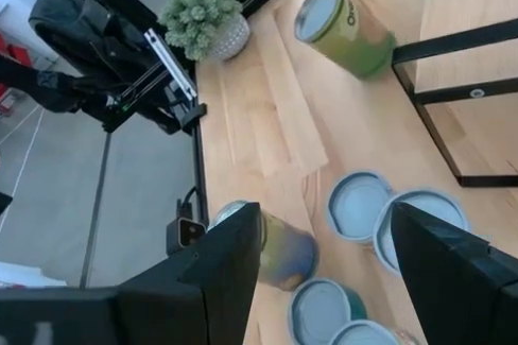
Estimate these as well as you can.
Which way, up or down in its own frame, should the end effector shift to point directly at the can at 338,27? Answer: Up.
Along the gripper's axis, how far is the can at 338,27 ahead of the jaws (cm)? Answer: 28.4 centimetres.
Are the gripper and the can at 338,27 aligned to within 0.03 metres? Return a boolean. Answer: False
